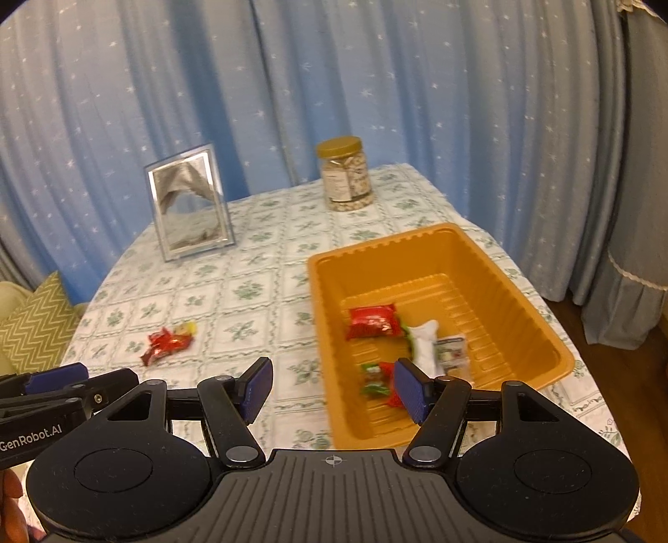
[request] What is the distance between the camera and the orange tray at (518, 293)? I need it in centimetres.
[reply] roughly 28.4 centimetres
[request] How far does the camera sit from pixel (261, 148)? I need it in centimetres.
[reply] roughly 76.8 centimetres
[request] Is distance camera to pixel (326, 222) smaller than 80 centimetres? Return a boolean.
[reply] true
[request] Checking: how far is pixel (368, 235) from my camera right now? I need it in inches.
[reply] roughly 21.3 inches
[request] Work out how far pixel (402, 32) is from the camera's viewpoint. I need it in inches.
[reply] roughly 25.1 inches
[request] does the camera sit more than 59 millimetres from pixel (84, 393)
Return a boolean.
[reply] true
